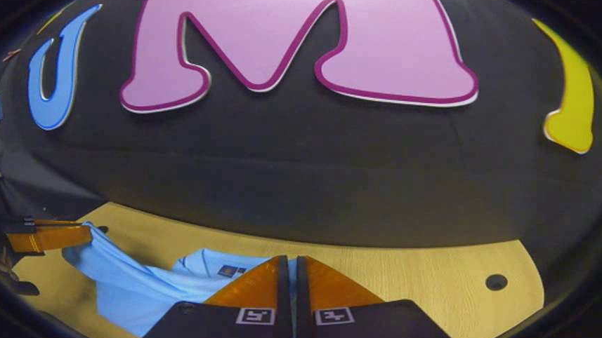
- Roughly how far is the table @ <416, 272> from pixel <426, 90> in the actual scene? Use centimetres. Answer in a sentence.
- It comes to 35.4 cm.
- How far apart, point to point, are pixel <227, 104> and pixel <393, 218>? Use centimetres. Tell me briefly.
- About 29.4 cm, straight-line.
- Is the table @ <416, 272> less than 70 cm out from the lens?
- yes
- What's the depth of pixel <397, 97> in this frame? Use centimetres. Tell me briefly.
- 18.1 cm or so.
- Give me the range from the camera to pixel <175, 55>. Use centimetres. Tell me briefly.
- 16.7 cm.
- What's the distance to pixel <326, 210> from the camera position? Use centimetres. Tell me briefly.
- Around 31.2 cm.
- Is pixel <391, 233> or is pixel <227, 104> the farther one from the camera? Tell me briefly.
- Pixel <391, 233>.
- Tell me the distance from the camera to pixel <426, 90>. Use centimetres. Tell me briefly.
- Depth: 16.7 cm.
